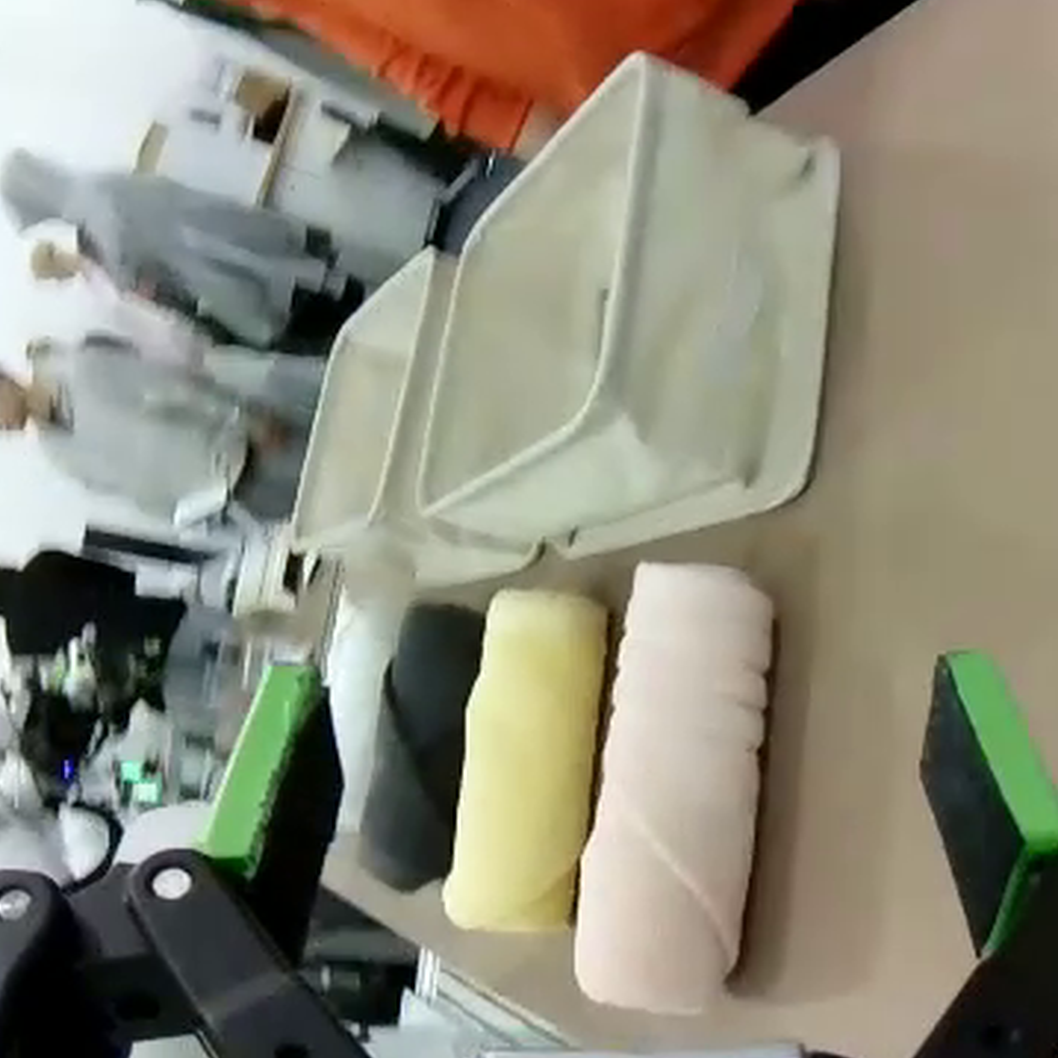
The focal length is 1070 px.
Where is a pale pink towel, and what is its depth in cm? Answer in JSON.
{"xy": [673, 826], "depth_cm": 46.5}
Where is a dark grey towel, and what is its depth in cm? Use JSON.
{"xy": [411, 803], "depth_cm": 74.2}
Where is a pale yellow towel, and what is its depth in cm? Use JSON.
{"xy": [523, 811], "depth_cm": 60.1}
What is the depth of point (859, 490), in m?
0.511
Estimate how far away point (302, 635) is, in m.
2.034
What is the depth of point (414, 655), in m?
0.790
